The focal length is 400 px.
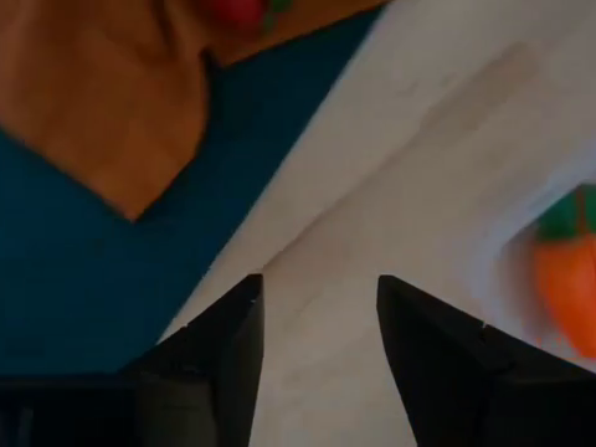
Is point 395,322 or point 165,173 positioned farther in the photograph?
point 165,173

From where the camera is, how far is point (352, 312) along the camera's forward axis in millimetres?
227

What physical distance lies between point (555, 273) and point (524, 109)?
9.4cm

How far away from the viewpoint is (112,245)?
0.211 meters

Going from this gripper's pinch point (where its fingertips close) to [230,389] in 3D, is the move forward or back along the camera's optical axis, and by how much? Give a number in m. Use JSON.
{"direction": "back", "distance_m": 0.043}

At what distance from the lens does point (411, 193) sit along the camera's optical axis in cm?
22.7

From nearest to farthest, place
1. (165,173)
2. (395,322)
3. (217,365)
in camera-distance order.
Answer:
(217,365) < (395,322) < (165,173)

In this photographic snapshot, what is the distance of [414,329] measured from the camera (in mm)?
82

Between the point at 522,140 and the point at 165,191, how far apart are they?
0.201 metres

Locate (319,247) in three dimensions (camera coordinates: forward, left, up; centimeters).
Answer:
(22.4, -1.2, -1.3)

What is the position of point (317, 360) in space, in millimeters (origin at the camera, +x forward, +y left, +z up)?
(227, -11, -78)

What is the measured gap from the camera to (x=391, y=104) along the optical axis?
0.734 feet

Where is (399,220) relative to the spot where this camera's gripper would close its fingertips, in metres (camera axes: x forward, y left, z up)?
(0.117, -0.050, 0.022)

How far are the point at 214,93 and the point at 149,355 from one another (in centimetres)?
17.7

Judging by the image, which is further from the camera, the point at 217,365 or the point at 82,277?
the point at 82,277

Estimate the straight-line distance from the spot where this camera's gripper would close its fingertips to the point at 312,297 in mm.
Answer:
118

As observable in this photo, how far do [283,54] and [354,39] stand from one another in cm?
3.9

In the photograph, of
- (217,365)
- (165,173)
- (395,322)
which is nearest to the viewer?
(217,365)

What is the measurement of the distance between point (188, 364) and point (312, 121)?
18.0cm

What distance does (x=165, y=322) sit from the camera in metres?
0.217

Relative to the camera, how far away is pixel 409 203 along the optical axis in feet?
0.745

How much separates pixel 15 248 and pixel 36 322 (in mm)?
41

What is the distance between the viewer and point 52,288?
210 millimetres

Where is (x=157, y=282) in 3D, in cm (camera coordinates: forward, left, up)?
(21.5, 7.6, -3.2)

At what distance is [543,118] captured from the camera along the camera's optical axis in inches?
9.10

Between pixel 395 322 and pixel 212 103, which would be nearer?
pixel 395 322

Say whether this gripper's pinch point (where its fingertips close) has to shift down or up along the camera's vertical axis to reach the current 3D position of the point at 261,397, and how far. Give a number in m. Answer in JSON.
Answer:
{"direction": "down", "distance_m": 0.079}
